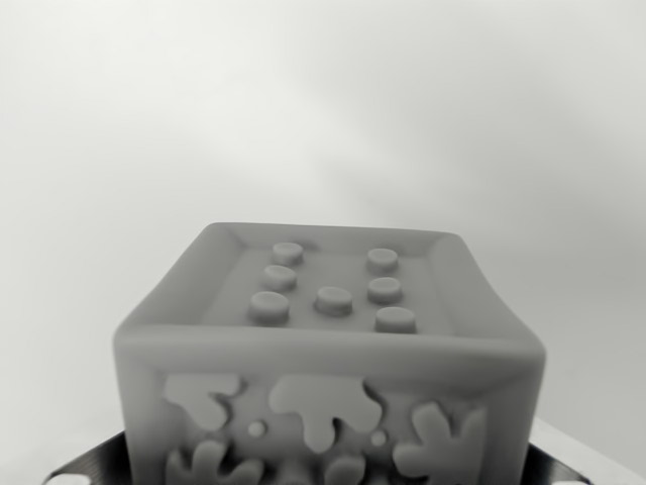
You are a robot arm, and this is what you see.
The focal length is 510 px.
Query: Length of the straight line joining the point at 268,114 and the point at 265,208, in centimeters?
Result: 4.0
Query: How far into the scene is the point at 496,246, counting from the camera, in centimeters?
Result: 23.2
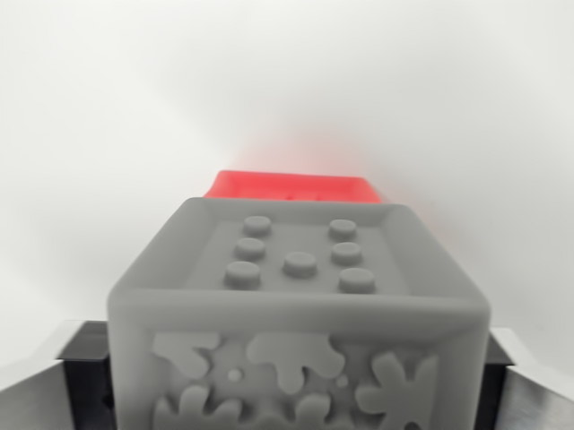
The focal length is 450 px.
Query: Length of the straight line joining the point at 178,106 and the point at 271,178, in centimeters?
Result: 4.1
Query: How far into the scene is the point at 456,237, counting from the camera, in centimeters?
Result: 17.2
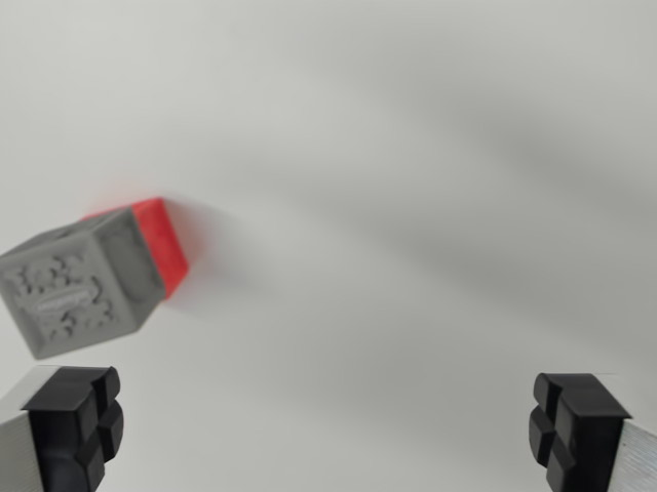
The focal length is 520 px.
Query: Length of the straight line joining the point at 424,118 and the point at 385,324, in centimeters?
Result: 14.4
Query: How far into the scene is the point at 105,243, counting from the camera, in centimeters?
Result: 24.9
